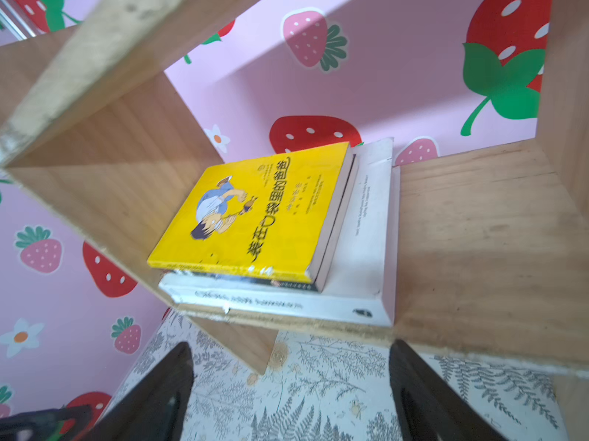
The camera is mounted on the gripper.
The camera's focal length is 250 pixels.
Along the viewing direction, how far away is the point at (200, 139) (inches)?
13.9 inches.

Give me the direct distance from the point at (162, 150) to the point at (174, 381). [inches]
Around 11.3 inches, point to point.

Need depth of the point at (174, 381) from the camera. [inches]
3.1 inches from the camera.

